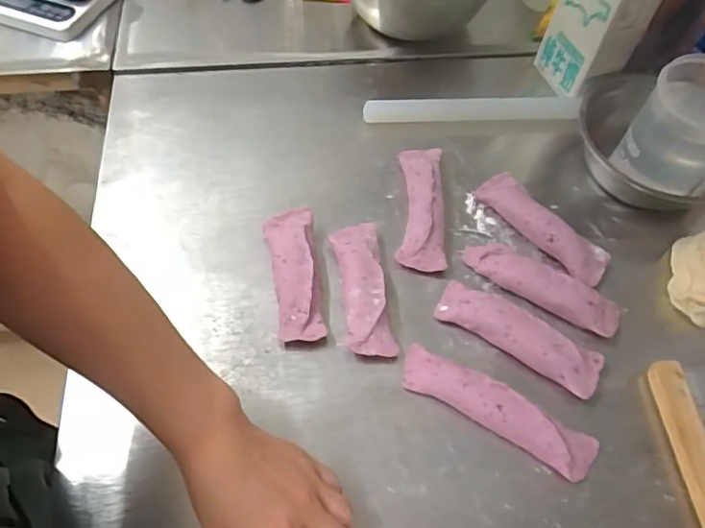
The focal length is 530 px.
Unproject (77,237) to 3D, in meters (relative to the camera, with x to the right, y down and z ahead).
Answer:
(-0.164, -0.016, 0.318)

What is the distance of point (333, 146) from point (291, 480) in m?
0.393

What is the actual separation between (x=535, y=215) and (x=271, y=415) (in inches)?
12.71

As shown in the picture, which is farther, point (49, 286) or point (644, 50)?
point (644, 50)

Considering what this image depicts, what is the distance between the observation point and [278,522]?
1.120ft

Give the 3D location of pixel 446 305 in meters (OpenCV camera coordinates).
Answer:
(0.090, 0.040, 0.511)

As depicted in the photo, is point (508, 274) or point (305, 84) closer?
point (508, 274)

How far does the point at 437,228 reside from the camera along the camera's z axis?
54.4cm

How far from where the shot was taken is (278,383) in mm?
478

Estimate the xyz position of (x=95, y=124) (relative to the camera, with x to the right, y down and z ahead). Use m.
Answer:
(-0.563, -0.306, 1.170)

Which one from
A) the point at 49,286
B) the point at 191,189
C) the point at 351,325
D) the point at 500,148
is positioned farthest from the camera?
the point at 500,148

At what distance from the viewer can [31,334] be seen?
12.49 inches

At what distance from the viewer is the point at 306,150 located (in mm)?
622

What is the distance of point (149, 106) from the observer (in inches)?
25.85

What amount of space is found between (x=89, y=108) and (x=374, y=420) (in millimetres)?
1072

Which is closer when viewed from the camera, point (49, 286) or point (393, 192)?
point (49, 286)

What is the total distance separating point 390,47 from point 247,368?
46.8 centimetres

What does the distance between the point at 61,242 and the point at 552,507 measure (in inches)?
16.10

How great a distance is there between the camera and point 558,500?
1.421ft

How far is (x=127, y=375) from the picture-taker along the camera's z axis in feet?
1.078

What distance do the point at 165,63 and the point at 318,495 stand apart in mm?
570

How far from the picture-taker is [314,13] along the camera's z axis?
0.746 meters

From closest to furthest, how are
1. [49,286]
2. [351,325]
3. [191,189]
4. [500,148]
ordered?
[49,286]
[351,325]
[191,189]
[500,148]
